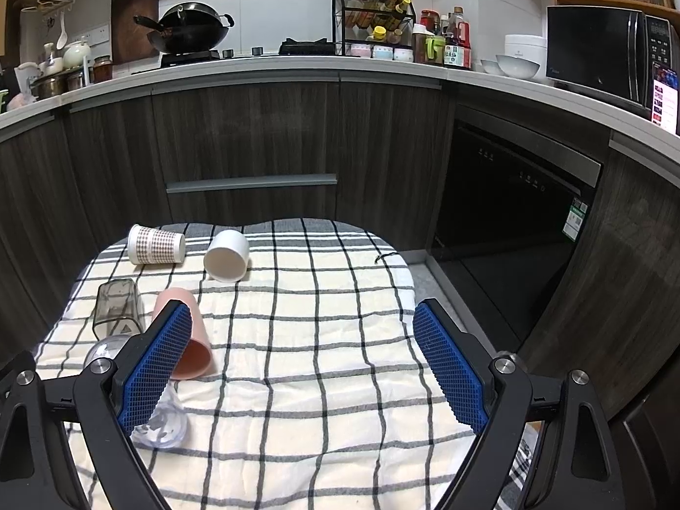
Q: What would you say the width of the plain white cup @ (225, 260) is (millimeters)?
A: 64 millimeters
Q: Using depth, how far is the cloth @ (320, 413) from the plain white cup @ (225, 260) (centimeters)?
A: 26.3 centimeters
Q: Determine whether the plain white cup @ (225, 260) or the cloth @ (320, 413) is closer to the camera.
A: The cloth
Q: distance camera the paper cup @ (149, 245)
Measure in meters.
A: 0.466 meters
